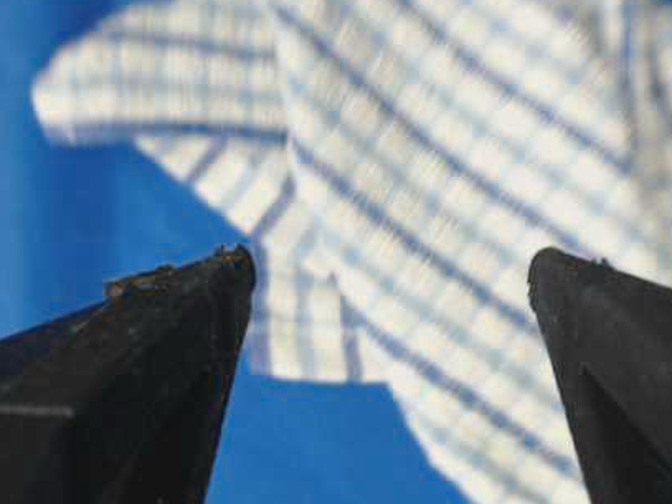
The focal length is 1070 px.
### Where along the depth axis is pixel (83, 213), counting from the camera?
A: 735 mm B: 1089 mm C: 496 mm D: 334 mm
D

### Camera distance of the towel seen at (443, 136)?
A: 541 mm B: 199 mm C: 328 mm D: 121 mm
C

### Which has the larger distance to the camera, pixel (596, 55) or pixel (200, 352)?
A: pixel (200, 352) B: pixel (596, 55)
B

